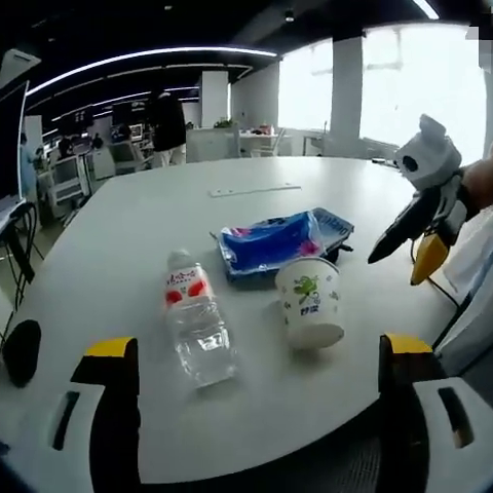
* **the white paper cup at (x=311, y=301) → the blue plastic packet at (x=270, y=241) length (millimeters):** 128
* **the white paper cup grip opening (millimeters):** 56
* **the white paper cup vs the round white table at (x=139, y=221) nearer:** white paper cup
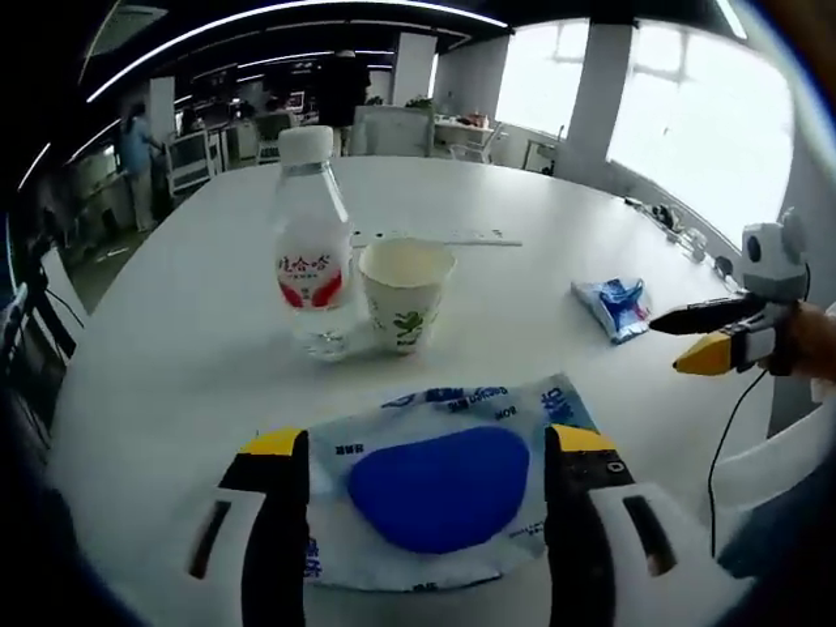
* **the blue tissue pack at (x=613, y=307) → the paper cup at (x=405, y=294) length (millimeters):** 281
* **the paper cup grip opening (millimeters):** 62
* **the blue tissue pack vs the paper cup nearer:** paper cup
